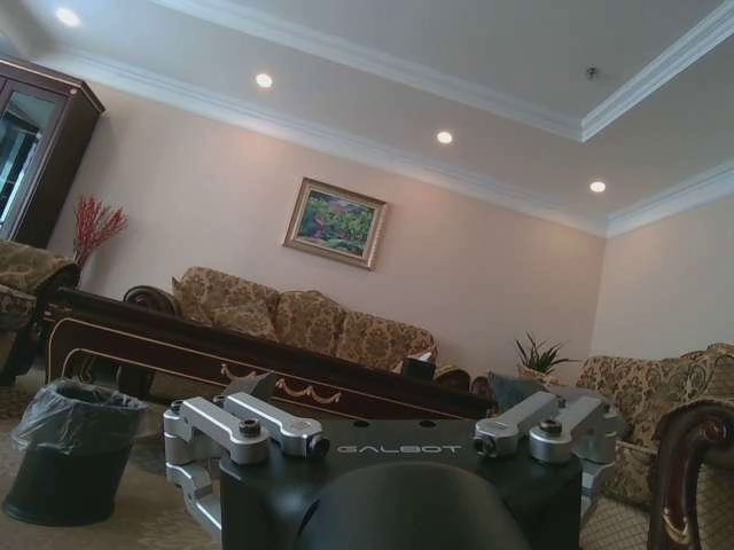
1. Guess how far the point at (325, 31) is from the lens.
305 centimeters
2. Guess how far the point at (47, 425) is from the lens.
98 centimeters
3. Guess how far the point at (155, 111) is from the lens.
387 centimeters
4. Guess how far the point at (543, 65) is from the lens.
288 centimeters
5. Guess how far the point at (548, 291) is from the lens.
419 centimeters
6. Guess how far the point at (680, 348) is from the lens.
318 centimeters
